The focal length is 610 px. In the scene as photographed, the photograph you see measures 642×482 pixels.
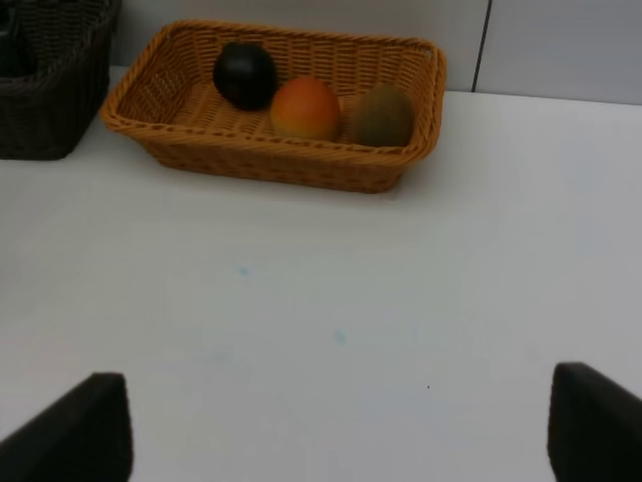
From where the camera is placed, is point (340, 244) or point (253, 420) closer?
point (253, 420)

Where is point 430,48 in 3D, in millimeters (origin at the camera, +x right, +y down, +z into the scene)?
(108, -195, 619)

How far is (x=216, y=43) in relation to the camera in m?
0.66

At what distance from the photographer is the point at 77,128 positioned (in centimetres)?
59.9

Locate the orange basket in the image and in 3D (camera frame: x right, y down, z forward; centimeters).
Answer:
[282,166], at (-3.6, -6.7, 53.2)

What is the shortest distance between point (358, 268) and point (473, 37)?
0.957ft

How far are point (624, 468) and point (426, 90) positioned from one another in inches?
20.86

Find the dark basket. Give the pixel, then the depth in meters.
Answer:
[40, 111], 0.540 meters

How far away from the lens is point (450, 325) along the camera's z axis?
453mm

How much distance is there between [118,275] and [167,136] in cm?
12.2

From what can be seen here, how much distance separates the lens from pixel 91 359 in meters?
0.43

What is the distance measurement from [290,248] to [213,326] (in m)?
0.10

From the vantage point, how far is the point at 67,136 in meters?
0.58

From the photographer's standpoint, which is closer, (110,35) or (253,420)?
(253,420)

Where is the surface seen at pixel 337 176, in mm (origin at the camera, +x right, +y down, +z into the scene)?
(12, -58, 532)

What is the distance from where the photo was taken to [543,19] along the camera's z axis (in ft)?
1.96

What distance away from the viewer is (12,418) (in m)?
0.41

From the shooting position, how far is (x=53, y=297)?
475 millimetres

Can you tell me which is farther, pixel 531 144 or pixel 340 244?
pixel 531 144
